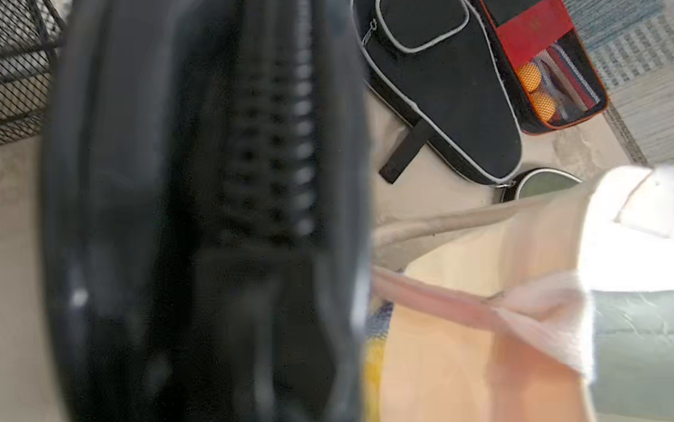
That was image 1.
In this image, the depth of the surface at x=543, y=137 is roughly 0.643 meters.
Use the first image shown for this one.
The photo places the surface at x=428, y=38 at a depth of 0.516 meters.
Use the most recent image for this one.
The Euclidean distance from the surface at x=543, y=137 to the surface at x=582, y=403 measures 0.554 meters.
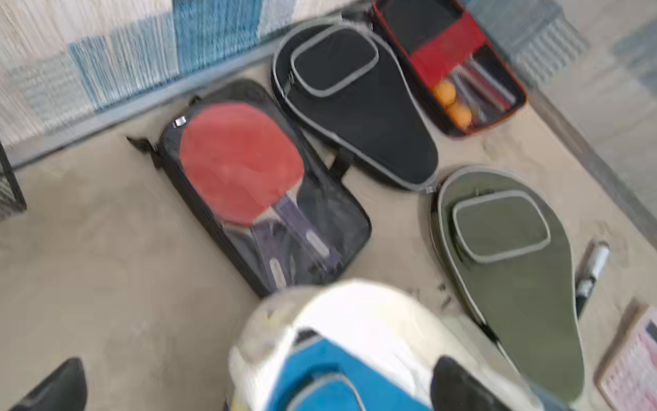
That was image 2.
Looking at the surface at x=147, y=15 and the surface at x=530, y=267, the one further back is the surface at x=530, y=267.
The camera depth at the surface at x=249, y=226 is 0.413 meters.
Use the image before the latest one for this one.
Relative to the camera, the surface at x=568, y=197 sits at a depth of 0.200 meters.
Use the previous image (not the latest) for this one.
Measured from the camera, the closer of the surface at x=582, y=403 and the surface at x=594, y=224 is the surface at x=582, y=403.
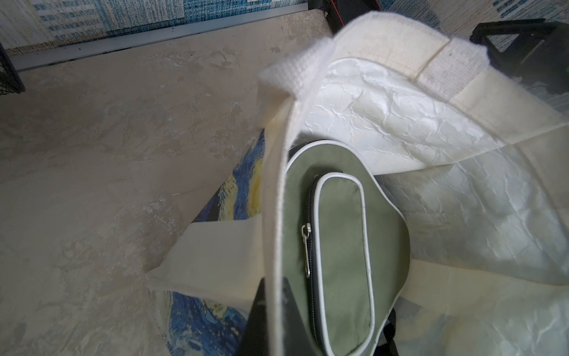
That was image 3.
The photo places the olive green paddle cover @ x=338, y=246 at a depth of 0.200 meters.
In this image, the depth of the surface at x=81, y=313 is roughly 0.230 meters.
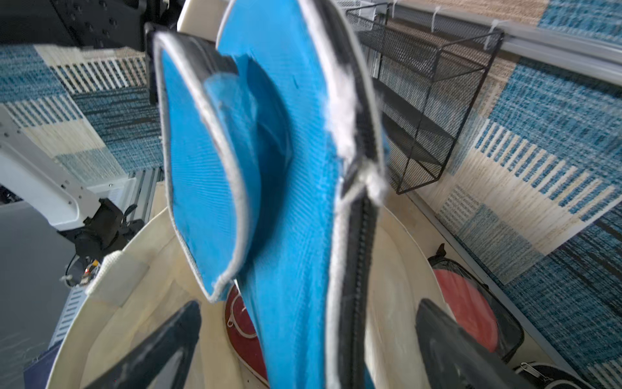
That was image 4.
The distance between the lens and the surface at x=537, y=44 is 0.314 meters.
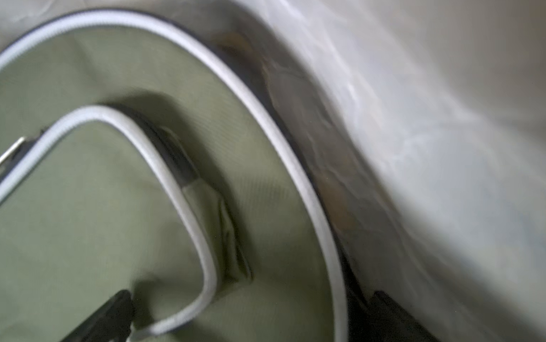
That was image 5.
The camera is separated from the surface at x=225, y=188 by 0.090 meters.
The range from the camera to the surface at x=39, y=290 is 0.102 meters.
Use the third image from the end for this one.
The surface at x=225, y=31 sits 0.379 meters from the camera.
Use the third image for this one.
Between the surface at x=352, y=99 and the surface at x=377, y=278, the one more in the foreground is the surface at x=352, y=99.
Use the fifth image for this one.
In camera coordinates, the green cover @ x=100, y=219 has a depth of 0.092 meters.
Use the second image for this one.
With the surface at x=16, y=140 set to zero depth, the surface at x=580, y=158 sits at 0.301 meters.
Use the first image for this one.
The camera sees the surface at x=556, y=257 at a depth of 0.180 meters.
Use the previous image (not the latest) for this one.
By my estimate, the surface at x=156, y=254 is 0.236 meters from the camera.
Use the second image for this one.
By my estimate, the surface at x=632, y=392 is 0.545 meters from the camera.
